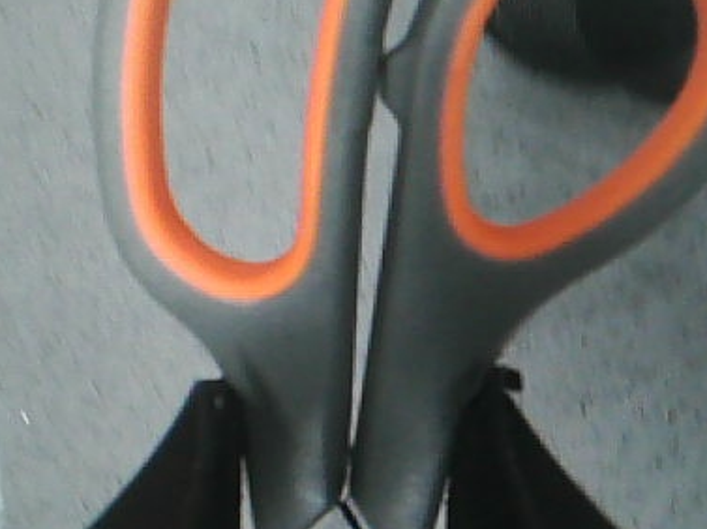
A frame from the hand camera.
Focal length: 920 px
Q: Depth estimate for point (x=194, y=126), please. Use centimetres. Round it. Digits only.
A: 43
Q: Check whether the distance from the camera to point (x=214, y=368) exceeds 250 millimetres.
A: Yes.
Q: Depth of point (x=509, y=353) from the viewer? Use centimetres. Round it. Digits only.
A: 35
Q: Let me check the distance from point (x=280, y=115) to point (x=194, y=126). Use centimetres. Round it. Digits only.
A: 5
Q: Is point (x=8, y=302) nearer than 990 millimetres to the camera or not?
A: Yes.
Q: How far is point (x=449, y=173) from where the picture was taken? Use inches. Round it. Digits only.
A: 4
